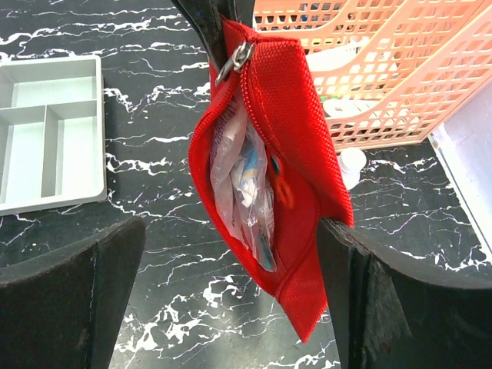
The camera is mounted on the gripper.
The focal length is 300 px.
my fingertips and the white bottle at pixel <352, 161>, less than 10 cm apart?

No

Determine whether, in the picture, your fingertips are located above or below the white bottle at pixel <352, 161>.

Below

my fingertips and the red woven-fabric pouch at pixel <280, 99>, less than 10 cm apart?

Yes

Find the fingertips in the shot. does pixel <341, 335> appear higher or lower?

Lower

